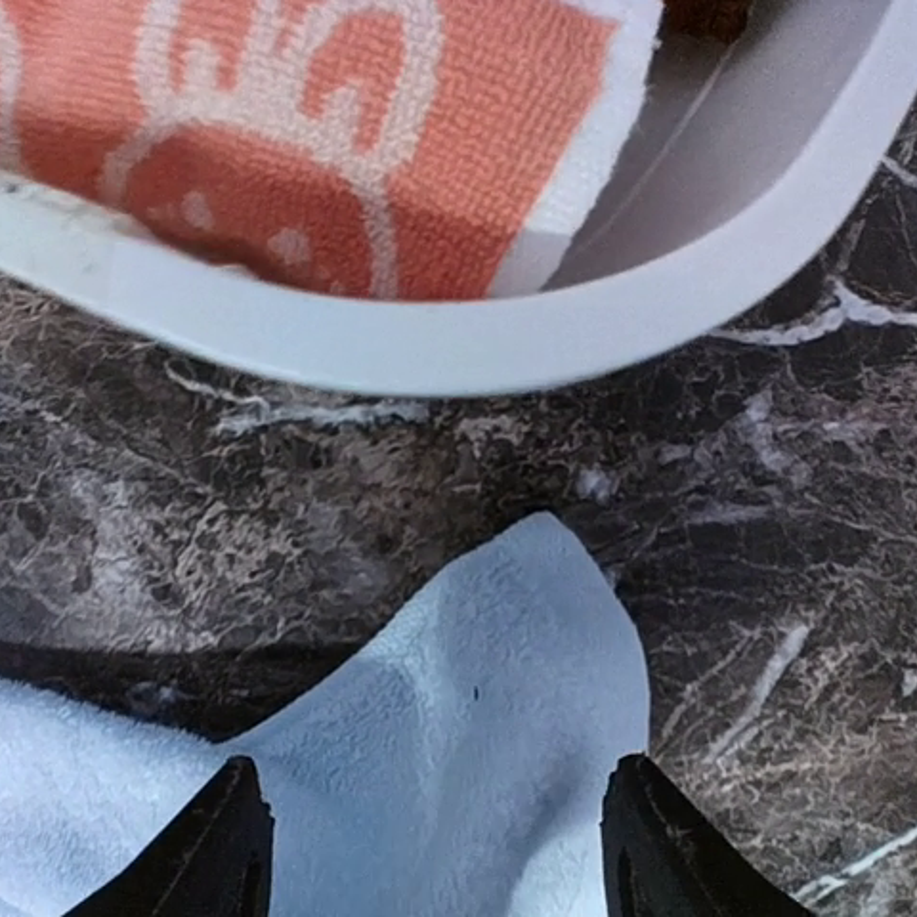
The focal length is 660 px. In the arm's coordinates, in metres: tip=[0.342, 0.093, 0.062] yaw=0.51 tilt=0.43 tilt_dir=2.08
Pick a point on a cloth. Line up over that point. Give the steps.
Cloth: at (438, 774)
Where the gripper would land: (437, 705)
Gap right in the picture ~ 0.000 m
Gap up in the picture ~ -0.015 m
Picture right, in the arm's axes = (cos(yaw), sin(yaw)) = (cos(0.51), sin(0.51)) = (0.873, 0.488)
Picture up, in the arm's axes = (-sin(yaw), cos(yaw)) = (-0.488, 0.873)
Move = gap right * picture right + gap up * picture up = 0.000 * (0.873, 0.488) + (-0.015) * (-0.488, 0.873) = (0.007, -0.013) m
New position = tip + move = (0.342, 0.093) + (0.007, -0.013) = (0.349, 0.080) m
Distance to move = sqrt(0.007**2 + (-0.013)**2) = 0.015 m
Lined up before the move (within 0.02 m)? 0.015 < 0.02, so yes
